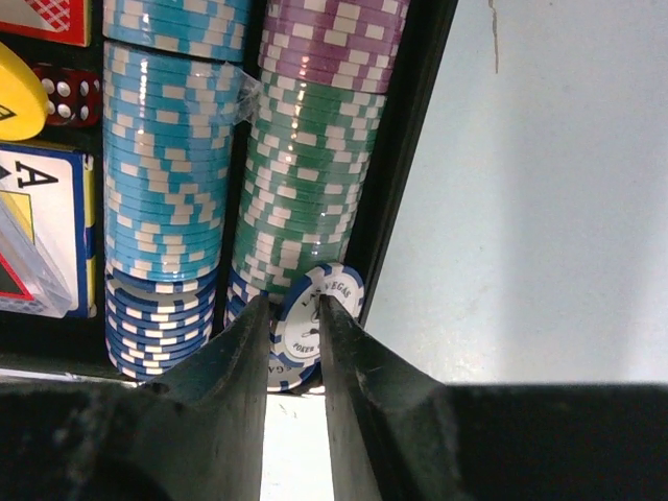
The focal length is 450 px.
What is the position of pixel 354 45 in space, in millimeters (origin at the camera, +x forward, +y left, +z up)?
(116, -5, 53)

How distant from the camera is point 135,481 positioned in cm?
3.0

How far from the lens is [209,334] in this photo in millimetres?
170

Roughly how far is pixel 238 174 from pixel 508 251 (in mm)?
125

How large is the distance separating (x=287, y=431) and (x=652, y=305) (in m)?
0.19

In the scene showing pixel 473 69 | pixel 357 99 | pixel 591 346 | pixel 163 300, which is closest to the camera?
pixel 357 99

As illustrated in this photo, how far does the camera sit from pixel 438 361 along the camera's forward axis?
0.755 ft

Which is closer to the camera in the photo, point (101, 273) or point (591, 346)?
point (101, 273)

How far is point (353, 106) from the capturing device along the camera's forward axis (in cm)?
12.5

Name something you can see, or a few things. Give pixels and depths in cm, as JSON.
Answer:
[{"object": "blue-white chip", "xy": [297, 330], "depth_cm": 15.7}]

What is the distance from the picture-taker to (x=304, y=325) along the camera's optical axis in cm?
15.6

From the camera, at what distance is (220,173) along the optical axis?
13.8 centimetres

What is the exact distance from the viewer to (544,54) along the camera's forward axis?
6.68 inches

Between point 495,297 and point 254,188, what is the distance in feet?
0.44

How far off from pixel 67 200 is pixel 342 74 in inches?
3.94

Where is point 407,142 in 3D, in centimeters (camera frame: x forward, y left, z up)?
(14.3, -2.3, 3.4)

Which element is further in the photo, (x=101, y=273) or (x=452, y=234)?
(x=452, y=234)

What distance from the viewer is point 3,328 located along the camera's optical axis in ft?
0.51
